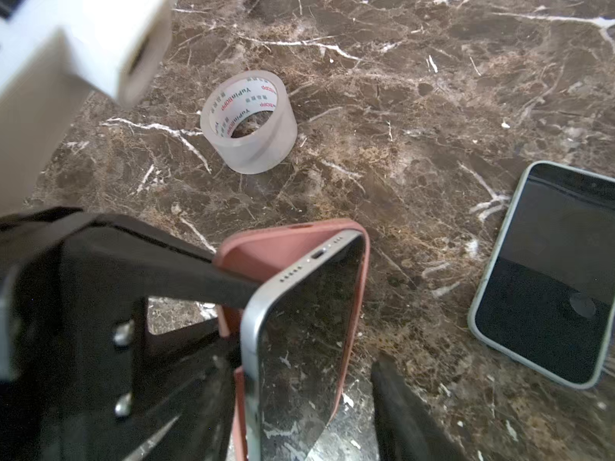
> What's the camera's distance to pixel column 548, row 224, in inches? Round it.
8 in.
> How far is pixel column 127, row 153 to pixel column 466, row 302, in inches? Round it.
17 in.
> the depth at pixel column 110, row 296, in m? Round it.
0.07 m.
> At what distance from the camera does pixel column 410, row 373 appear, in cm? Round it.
20 cm.
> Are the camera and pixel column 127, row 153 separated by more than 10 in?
Yes.
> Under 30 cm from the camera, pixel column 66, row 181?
No.
